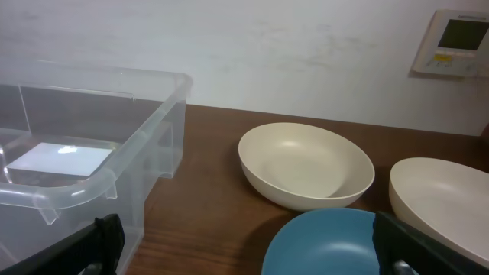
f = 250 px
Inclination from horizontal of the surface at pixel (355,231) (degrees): 67°
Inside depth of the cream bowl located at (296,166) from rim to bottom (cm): 4.8 cm
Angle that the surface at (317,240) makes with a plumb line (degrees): 27°
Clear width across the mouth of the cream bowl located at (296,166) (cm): 18.8 cm
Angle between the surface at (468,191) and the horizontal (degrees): 52°
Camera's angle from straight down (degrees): 60°
